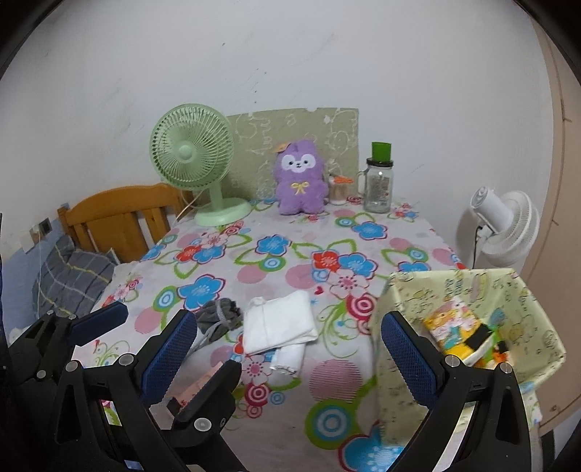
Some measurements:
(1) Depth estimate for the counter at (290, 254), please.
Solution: 16.8 inches, roughly.
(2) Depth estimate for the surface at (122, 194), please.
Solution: 27.1 inches, roughly.
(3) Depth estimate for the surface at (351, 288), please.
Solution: 13.0 inches, roughly.
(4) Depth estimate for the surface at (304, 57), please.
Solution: 18.4 inches, roughly.
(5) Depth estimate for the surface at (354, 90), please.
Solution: 20.1 inches, roughly.
